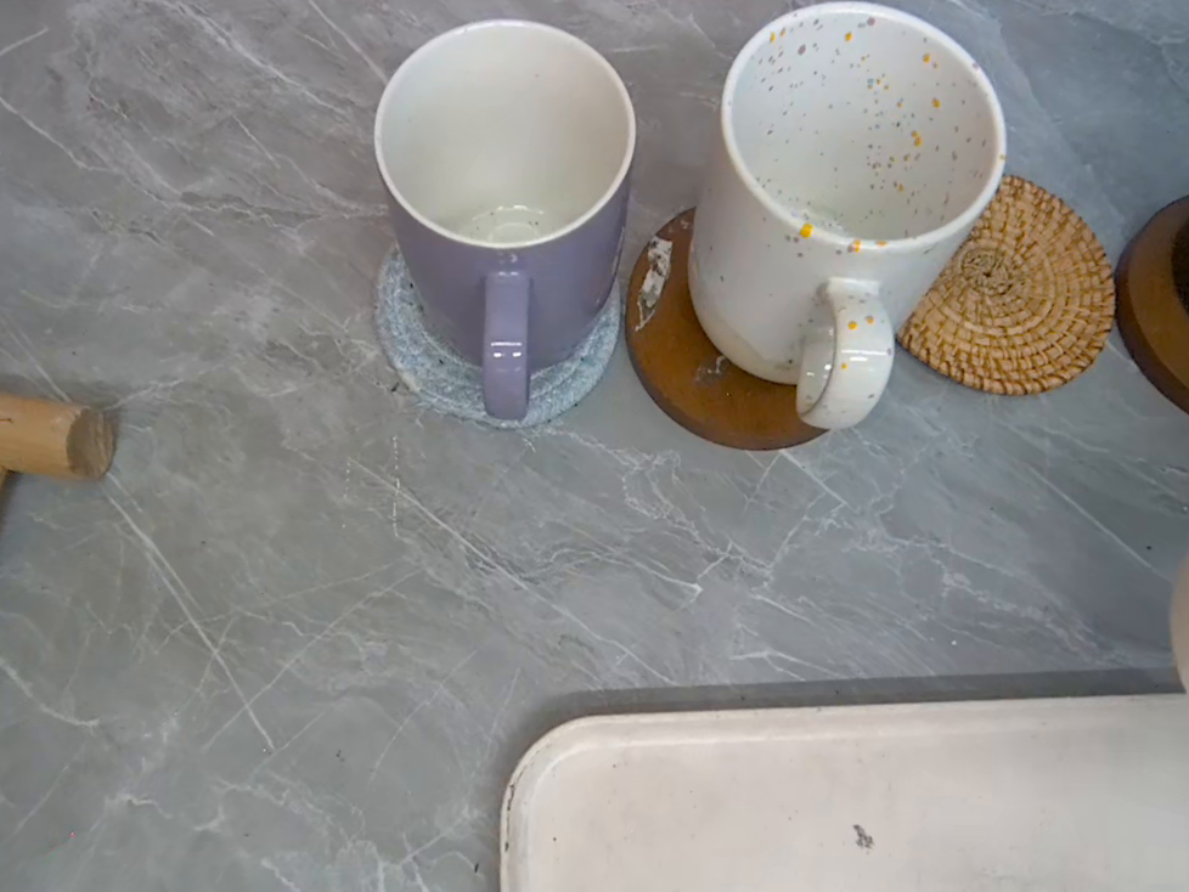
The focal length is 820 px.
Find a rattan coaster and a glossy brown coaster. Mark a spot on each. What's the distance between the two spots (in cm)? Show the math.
Rattan coaster: at (1015, 287), depth ~ 35.8 cm
Glossy brown coaster: at (687, 382), depth ~ 33.5 cm
Gap across the image ~ 15.4 cm
Depth gap = 35.8 - 33.5 = 2.3 cm
Distance = sqrt(gap across the image**2 + depth gap**2) = sqrt(15.4**2 + 2.3**2) = 15.6 cm
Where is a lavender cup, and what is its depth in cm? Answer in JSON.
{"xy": [503, 198], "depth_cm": 34.7}
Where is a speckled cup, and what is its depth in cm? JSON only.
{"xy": [850, 198], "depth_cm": 33.2}
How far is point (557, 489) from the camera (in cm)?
33.2
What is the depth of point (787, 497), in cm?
33.3
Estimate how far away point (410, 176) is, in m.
0.293
